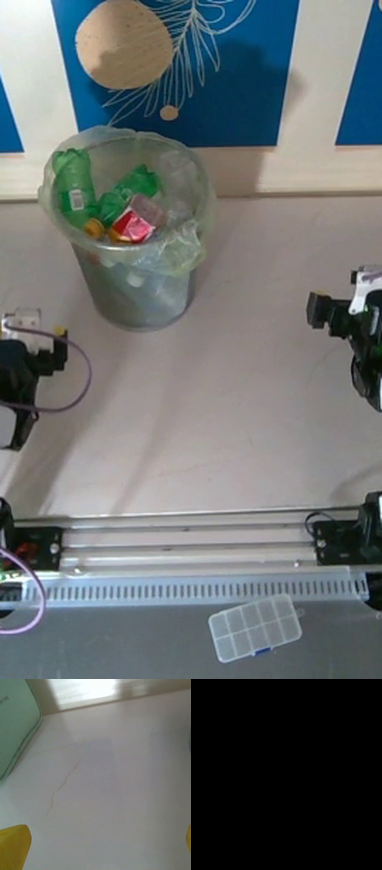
the smooth mint-green box @ (1,730) depth estimate ... 0.266m
3D distance between the spot at (56,841) and the smooth mint-green box @ (1,730) ... 0.207m
distance between the spot at (92,852) and the spot at (130,733) ... 0.212m
measured depth of the spot at (178,843) ... 0.137m
more distant: the spot at (117,748) or the spot at (45,734) ... The spot at (45,734)
